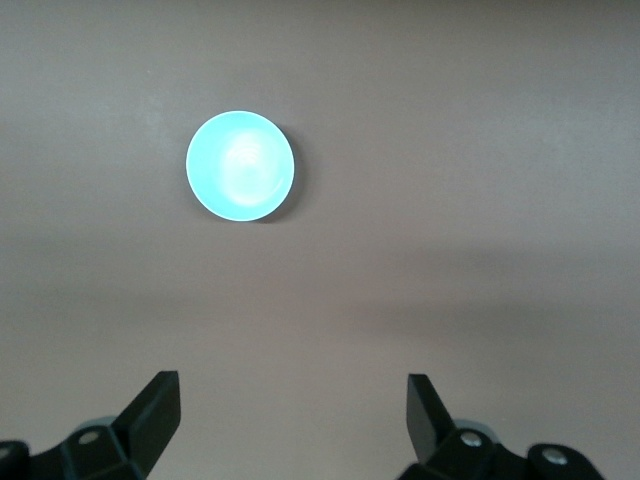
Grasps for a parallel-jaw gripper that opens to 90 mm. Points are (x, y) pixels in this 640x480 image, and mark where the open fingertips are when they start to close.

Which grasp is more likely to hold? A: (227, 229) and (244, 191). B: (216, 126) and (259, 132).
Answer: A

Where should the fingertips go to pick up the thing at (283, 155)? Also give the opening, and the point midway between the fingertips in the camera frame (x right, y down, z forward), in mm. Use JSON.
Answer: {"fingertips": [[236, 106], [238, 151]], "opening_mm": 51, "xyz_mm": [-100, -133, 457]}

